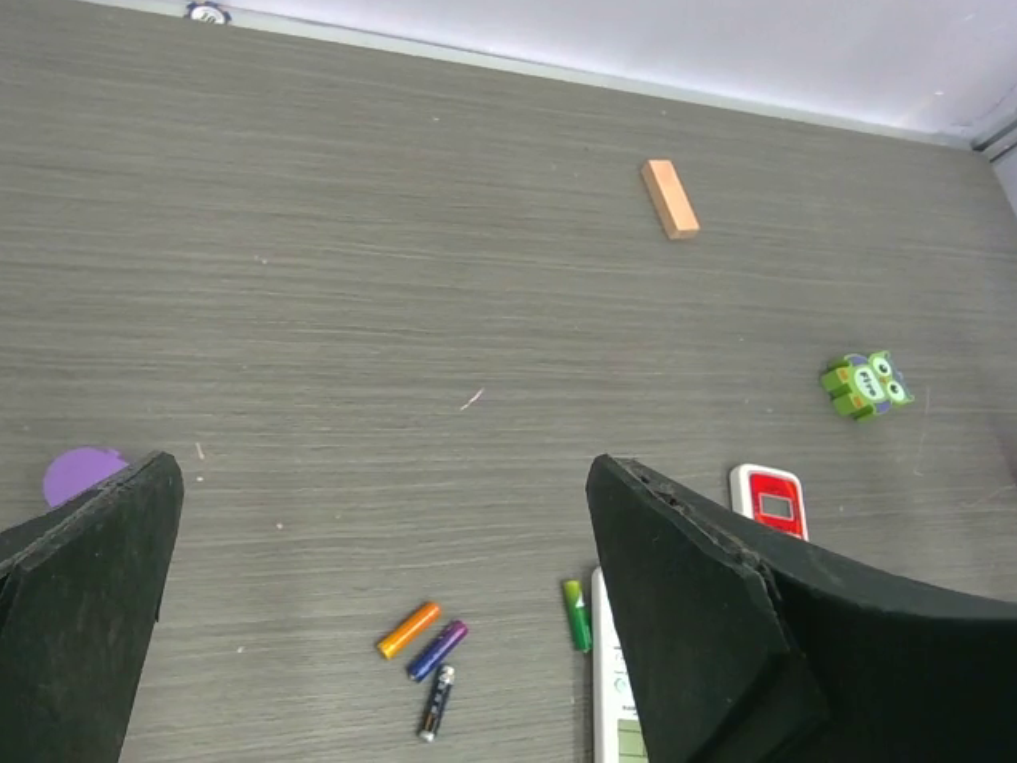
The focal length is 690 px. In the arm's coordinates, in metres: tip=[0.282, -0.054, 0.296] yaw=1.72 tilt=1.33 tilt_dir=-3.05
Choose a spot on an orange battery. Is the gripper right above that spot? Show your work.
Orange battery: at (426, 615)
Where the gripper would land: (276, 622)
Error right in the image ≈ 0.088 m
Error up in the image ≈ 0.006 m
Image right, in the arm's axes = (cos(yaw), sin(yaw)) = (cos(1.72), sin(1.72)) = (-0.149, 0.989)
Image up, in the arm's axes = (-sin(yaw), cos(yaw)) = (-0.989, -0.149)
Move = error right × image right + error up × image up = 0.088 × (-0.149, 0.989) + 0.006 × (-0.989, -0.149) = (-0.019, 0.086) m
Target = tip + move = (0.282, -0.054) + (-0.019, 0.086) = (0.263, 0.032) m
Distance to move = √((-0.019)² + 0.086²) = 0.088 m
Lined up (within 0.02 m)? 0.088 ≥ 0.02, so no
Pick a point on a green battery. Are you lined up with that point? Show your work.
Green battery: at (576, 610)
Where the gripper would land: (276, 622)
Error right in the image ≈ 0.188 m
Error up in the image ≈ 0.012 m
Image right, in the arm's axes = (cos(yaw), sin(yaw)) = (cos(1.72), sin(1.72)) = (-0.149, 0.989)
Image up, in the arm's axes = (-sin(yaw), cos(yaw)) = (-0.989, -0.149)
Move = error right × image right + error up × image up = 0.188 × (-0.149, 0.989) + 0.012 × (-0.989, -0.149) = (-0.040, 0.184) m
Target = tip + move = (0.282, -0.054) + (-0.040, 0.184) = (0.242, 0.130) m
Distance to move = √((-0.040)² + 0.184²) = 0.188 m
Lined up (within 0.02 m)? 0.188 ≥ 0.02, so no
